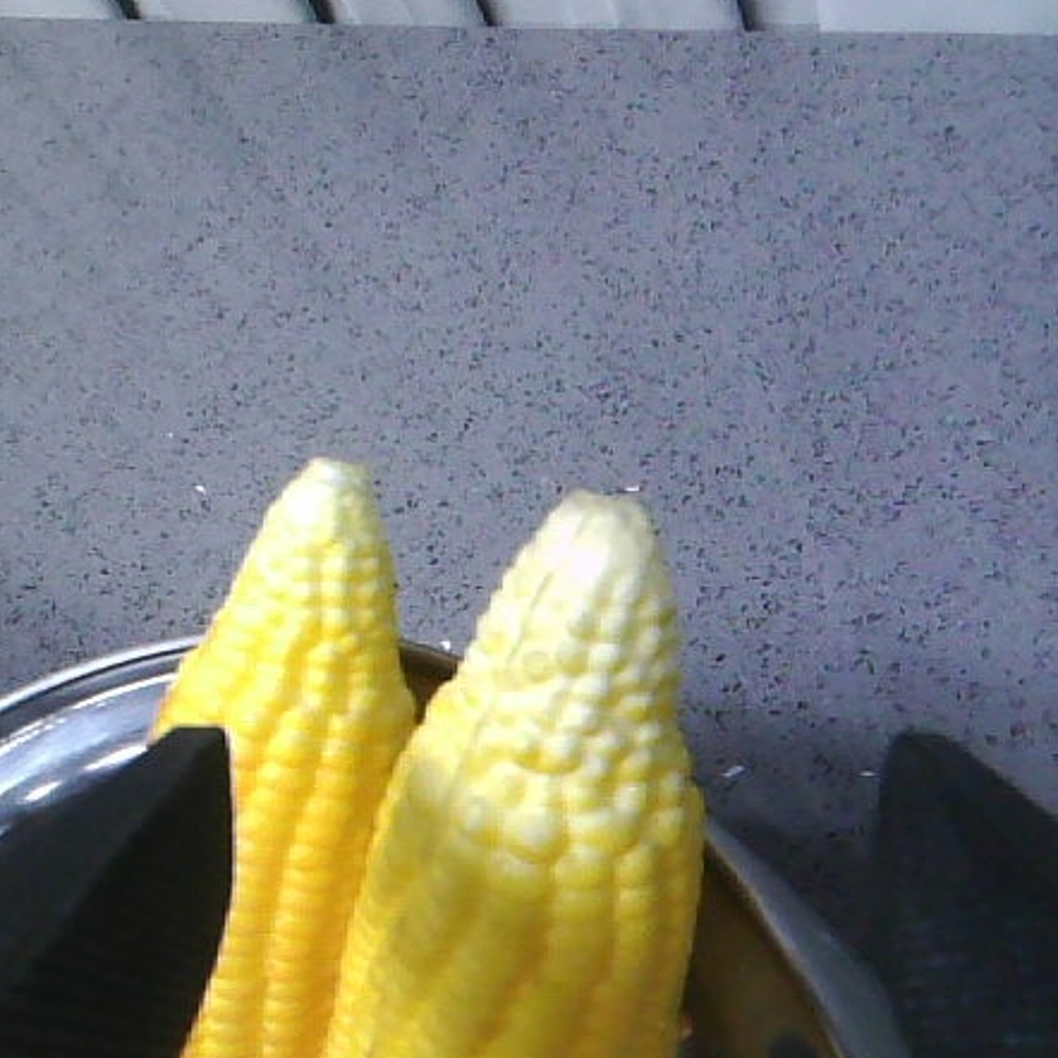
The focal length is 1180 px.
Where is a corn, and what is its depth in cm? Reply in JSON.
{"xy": [518, 951], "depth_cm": 14.0}
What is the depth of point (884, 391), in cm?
36.5
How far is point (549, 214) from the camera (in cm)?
45.0
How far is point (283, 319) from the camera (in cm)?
46.6
